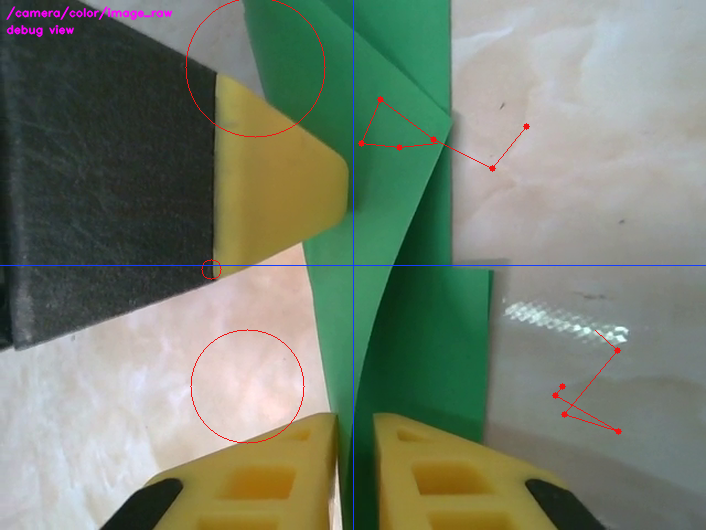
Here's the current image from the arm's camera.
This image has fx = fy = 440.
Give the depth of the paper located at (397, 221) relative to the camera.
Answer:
10.4 centimetres.
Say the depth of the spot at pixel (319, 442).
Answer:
7.6 centimetres.
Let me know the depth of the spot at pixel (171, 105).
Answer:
6.2 centimetres.
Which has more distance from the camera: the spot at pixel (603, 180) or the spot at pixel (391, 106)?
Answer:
The spot at pixel (391, 106).
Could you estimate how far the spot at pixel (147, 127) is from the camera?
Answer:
6.0 centimetres.
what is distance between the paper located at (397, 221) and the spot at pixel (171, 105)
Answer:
5.7 centimetres.
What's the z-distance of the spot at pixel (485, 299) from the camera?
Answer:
9.0 centimetres.
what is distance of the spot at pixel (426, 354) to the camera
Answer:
9.7 centimetres.
